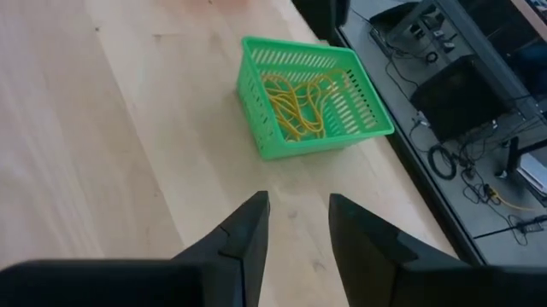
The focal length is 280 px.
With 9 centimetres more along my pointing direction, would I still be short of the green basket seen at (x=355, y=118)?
yep

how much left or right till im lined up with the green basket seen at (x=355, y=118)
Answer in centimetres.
8.5 centimetres right, roughly.

